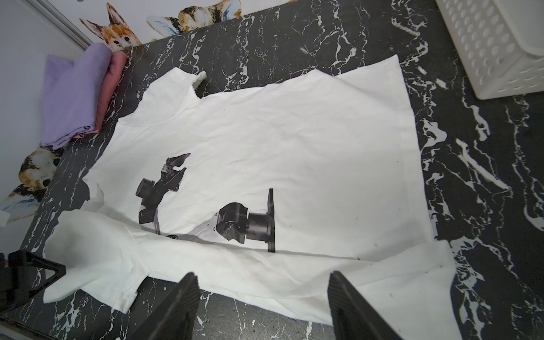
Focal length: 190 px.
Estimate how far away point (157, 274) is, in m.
0.319
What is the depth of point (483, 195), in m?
0.230
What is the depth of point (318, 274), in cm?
25.3
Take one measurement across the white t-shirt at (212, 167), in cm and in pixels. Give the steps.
Actual size ≈ 65.5 cm
Edges: (86, 174), (419, 156)
Apparent size = √((419 - 86)² + (174 - 156)²) = 333 px
